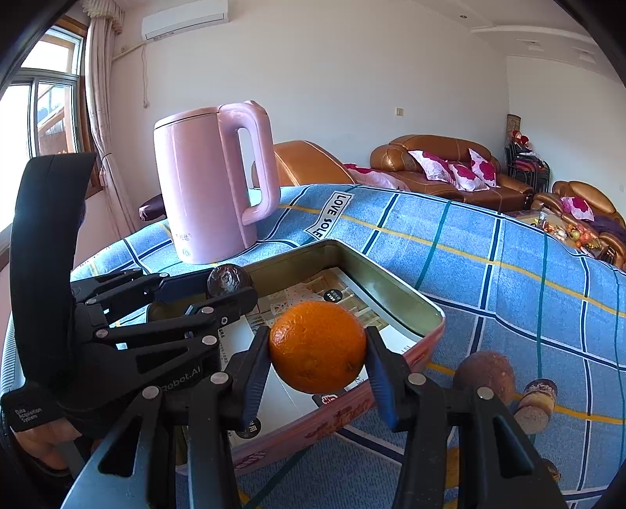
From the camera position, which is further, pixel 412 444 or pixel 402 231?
pixel 402 231

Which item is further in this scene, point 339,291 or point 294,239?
point 294,239

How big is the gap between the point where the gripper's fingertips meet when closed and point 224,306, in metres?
0.06

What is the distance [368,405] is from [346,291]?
12.4 cm

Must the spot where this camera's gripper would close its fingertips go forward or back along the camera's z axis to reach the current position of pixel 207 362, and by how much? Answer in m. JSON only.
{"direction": "back", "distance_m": 0.041}

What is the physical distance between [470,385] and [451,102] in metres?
3.36

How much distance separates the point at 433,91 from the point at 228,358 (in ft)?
10.46

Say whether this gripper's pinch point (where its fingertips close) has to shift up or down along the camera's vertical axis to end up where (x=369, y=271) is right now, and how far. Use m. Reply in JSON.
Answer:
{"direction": "up", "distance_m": 0.035}

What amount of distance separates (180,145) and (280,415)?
12.08 inches

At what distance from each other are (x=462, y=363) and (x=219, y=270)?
7.31 inches

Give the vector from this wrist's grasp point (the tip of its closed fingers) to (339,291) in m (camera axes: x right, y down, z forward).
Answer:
(0.023, -0.015, 0.112)

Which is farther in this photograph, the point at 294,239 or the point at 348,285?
the point at 294,239

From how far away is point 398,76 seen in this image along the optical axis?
1.84 metres

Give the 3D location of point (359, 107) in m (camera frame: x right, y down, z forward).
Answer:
(0.430, -1.604, 1.960)

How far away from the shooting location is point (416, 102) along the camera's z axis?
2.04 metres

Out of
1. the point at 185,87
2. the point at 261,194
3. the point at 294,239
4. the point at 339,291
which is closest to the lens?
the point at 339,291

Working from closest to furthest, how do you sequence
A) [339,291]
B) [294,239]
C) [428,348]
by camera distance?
[428,348] → [339,291] → [294,239]

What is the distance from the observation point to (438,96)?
204.5cm

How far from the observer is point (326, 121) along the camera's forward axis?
6.436ft

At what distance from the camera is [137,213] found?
164.8cm

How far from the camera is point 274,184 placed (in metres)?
0.28

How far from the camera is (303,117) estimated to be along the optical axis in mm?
1891

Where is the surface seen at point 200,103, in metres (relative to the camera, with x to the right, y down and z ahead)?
(-1.000, -1.434, 1.536)

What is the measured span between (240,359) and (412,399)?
0.211ft

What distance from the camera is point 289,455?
0.12m

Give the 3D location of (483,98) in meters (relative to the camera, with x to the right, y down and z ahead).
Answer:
(2.411, -2.464, 2.140)

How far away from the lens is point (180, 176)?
259mm
